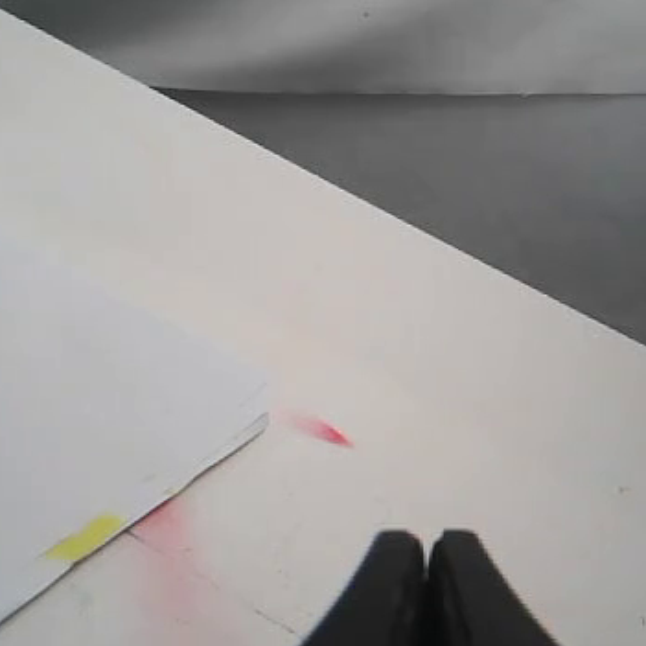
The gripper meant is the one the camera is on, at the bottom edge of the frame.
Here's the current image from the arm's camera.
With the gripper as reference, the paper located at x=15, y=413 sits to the left.
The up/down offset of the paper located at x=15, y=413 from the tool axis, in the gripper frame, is 6.8cm down.
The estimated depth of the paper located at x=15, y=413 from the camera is 37.8cm.
